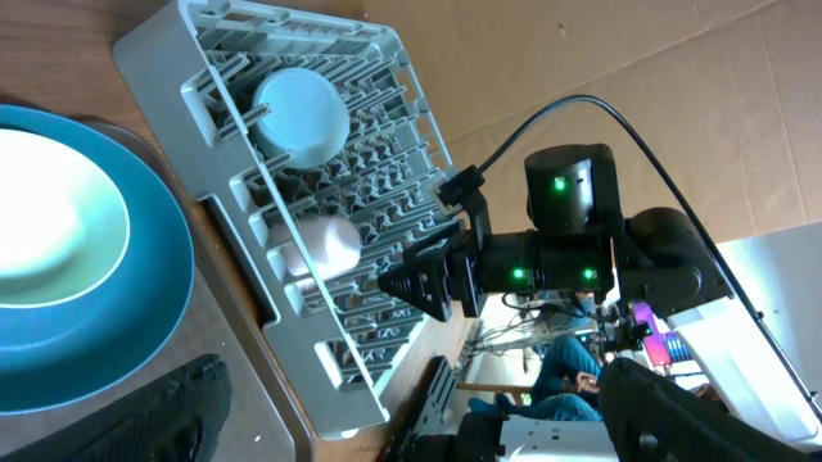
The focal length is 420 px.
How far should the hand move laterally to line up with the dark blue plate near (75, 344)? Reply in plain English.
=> Seen from the wrist camera, the dark blue plate near (75, 344) is offset from the fingertips by 251 millimeters left.
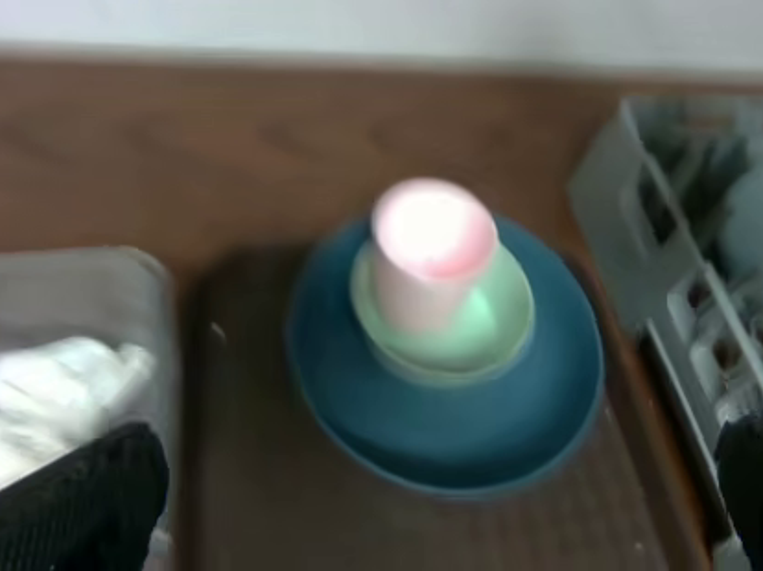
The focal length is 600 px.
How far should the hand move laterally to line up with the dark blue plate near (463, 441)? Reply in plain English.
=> Seen from the wrist camera, the dark blue plate near (463, 441) is offset from the fingertips by 17 millimeters right.
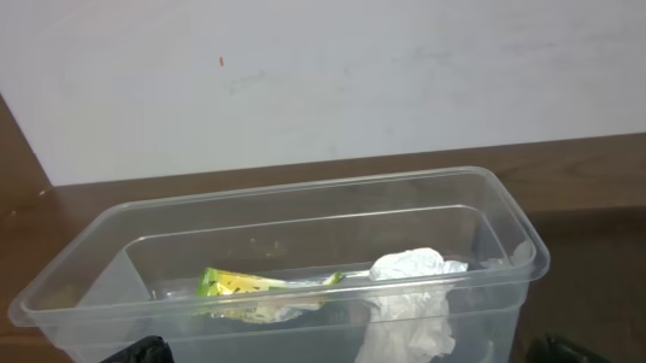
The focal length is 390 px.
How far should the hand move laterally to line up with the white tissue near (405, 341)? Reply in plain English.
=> Seen from the wrist camera, the white tissue near (405, 341) is offset from the fingertips by 36 millimeters right.
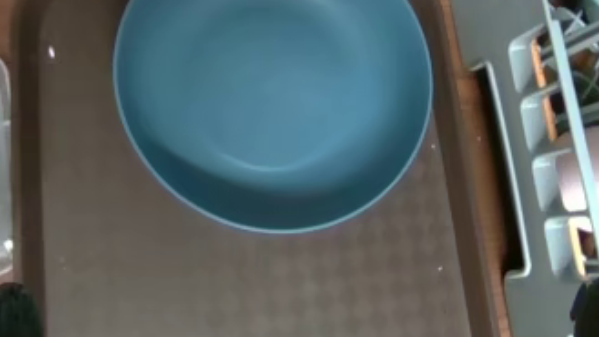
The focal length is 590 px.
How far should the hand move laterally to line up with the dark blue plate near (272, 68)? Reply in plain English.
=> Seen from the wrist camera, the dark blue plate near (272, 68) is offset from the fingertips by 22 millimeters left.
